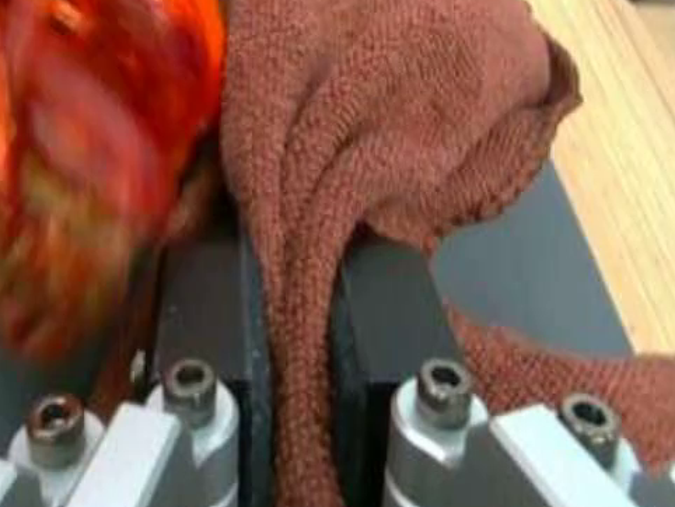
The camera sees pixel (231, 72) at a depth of 12.6 cm.
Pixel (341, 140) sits 12.7 cm from the camera.
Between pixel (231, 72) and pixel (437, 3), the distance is 4.4 cm.
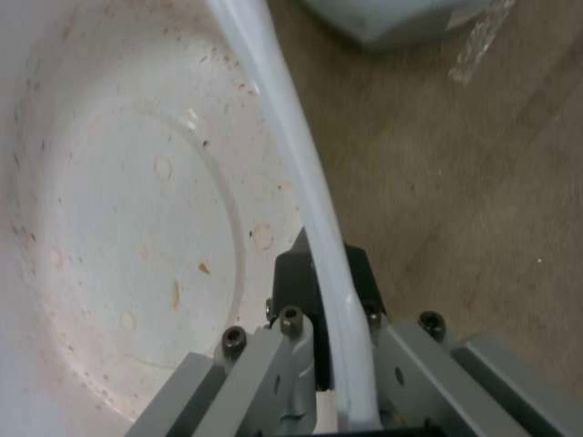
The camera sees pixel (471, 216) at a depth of 70.3 cm.
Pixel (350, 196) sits 76.4 cm from the camera.
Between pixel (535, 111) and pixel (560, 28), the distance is 13.1 cm.
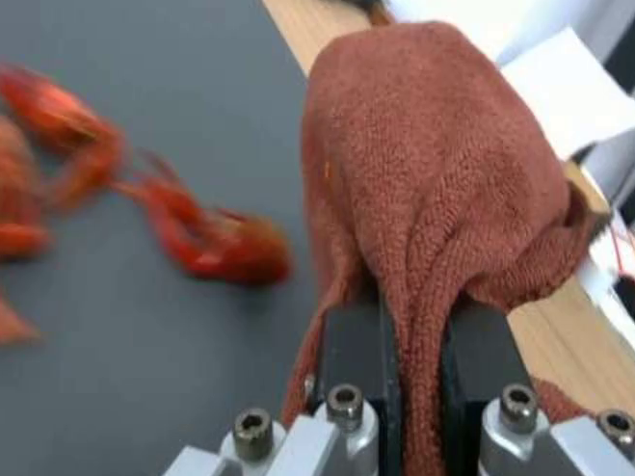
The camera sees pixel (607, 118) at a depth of 58.9 cm.
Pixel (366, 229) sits 12.2 cm from the camera.
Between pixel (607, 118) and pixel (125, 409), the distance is 62.0 cm.
